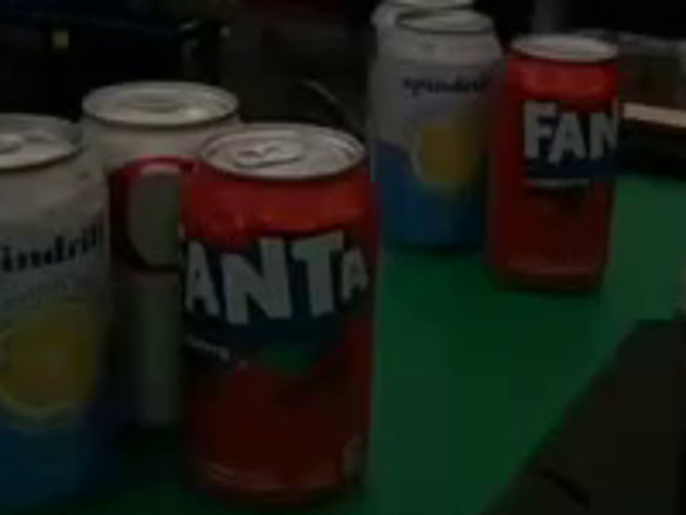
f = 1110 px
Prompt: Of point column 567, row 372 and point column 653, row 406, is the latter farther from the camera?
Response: no

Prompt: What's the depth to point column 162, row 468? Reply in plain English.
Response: It's 42.4 centimetres away.

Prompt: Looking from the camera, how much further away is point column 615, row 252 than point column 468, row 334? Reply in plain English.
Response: Looks like 8.8 centimetres.

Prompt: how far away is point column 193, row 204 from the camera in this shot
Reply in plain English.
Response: 37.1 centimetres or so.

